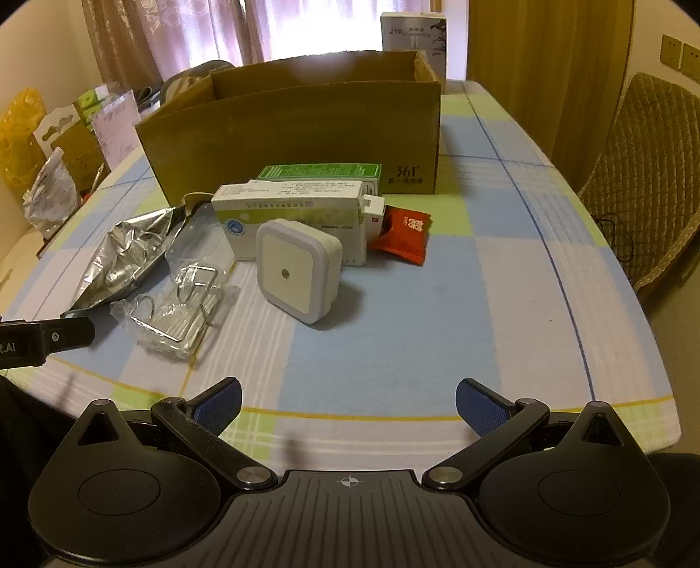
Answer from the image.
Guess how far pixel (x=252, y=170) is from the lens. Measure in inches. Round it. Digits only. 13
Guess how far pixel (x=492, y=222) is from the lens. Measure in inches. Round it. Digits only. 12
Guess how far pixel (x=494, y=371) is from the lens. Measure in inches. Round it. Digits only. 8
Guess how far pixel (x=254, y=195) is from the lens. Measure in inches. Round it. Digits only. 9
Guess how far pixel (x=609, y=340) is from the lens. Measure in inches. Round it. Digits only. 8
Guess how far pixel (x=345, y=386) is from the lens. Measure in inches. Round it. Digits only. 8
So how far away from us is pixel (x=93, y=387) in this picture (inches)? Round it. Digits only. 8
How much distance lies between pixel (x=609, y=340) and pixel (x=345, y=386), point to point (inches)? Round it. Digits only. 9
